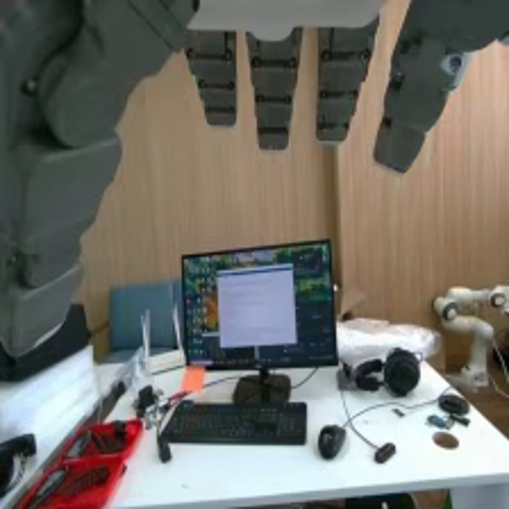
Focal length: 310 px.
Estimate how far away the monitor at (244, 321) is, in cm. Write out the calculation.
True size ~ 52.6 cm
Endpoints: (185, 326), (333, 315)
Size in pixels = sqrt((333 - 185)**2 + (326 - 315)**2) = 148 px
Depth = focal length * true size / size in pixels = 310 * 52.6 / 148 = 110.2 cm
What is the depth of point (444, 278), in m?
2.607
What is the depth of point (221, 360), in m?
1.111
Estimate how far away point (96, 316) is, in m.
2.919
